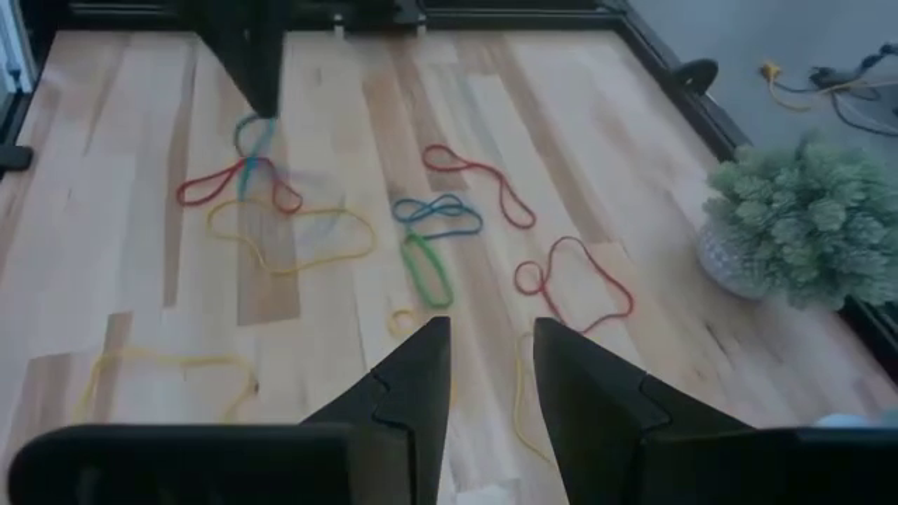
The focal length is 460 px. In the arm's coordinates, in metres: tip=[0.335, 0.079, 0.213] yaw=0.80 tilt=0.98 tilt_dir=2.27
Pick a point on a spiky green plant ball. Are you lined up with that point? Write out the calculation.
Spiky green plant ball: pixel (803, 209)
Where the gripper would land if lowered straight down: (412, 484)
Offset right in the picture ≈ 0.276 m
Offset up in the picture ≈ 0.177 m
Picture right, in the arm's axes = (cos(yaw), sin(yaw)) = (cos(0.80), sin(0.80)) = (0.697, 0.717)
Picture up, in the arm's axes = (-sin(yaw), cos(yaw)) = (-0.717, 0.697)
Move = offset right × picture right + offset up × picture up = 0.276 × (0.697, 0.717) + 0.177 × (-0.717, 0.697) = (0.065, 0.321) m
New position = tip + move = (0.335, 0.079) + (0.065, 0.321) = (0.400, 0.400) m
Distance to move = √(0.065² + 0.321²) = 0.328 m
Lined up (within 0.02 m)? 0.328 ≥ 0.02, so no
